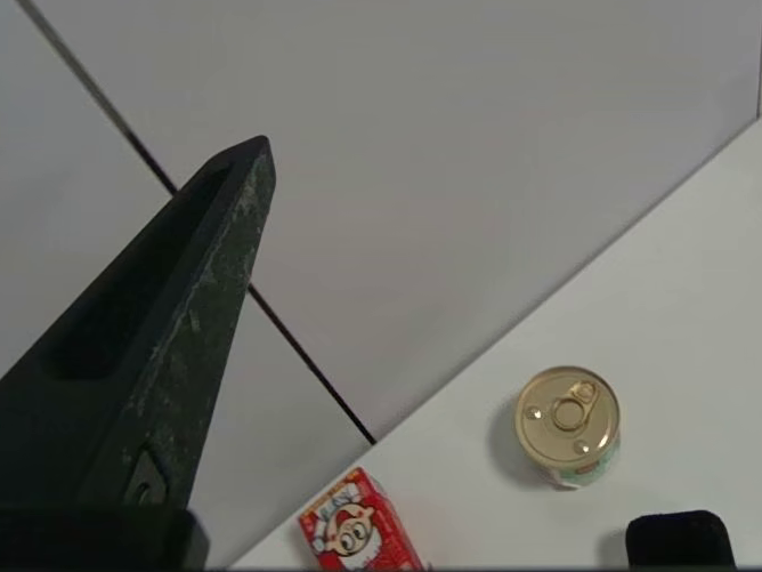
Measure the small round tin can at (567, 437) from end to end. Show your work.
Actual span ≈ 7.2 cm
Edge pixels: (567, 367), (567, 488)
Span in the image = 488 - 367 = 121 px
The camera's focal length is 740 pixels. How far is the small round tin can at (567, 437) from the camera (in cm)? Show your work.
Distance = focal length × actual span / span in the image = 740 × 7.2 / 121 = 44.0 cm
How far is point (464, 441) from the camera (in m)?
0.500
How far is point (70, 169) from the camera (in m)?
0.295
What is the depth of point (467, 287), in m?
0.494
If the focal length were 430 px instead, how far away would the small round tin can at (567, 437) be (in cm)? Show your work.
Distance = focal length × actual span / span in the image = 430 × 7.2 / 121 = 25.6 cm
